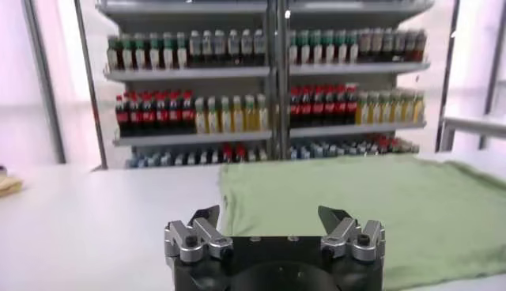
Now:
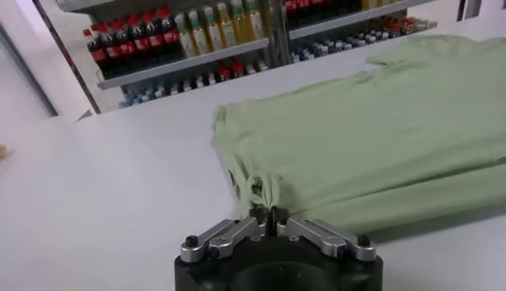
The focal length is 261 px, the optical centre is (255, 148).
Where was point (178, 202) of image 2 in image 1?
[159, 257]
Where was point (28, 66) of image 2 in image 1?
[56, 113]
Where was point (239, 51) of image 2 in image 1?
[244, 137]
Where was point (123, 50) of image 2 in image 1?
[144, 117]
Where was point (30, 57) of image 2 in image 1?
[61, 106]
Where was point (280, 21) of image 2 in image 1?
[284, 120]
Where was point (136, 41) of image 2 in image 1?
[157, 112]
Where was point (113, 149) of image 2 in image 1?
[115, 201]
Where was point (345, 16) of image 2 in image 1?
[340, 126]
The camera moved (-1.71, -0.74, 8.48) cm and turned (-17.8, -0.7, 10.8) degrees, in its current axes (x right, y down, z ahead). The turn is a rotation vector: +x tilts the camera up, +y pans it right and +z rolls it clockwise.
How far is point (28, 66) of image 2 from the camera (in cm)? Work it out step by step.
Match in image 1: (56, 113)
Lens distortion: small
Without the rotation = (56, 113) rotated by (17.8, 0.7, -10.8) degrees = (36, 67)
Shift in x = 36 - 28 = 8 px, too small to triangulate
Depth ~ 177.1 cm
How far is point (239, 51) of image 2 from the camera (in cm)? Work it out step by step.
Match in image 1: (244, 137)
Lens distortion: small
Without the rotation = (244, 137) rotated by (17.8, 0.7, -10.8) degrees = (237, 55)
Shift in y = 55 - 51 = 4 px, too small to triangulate
Depth ~ 132.1 cm
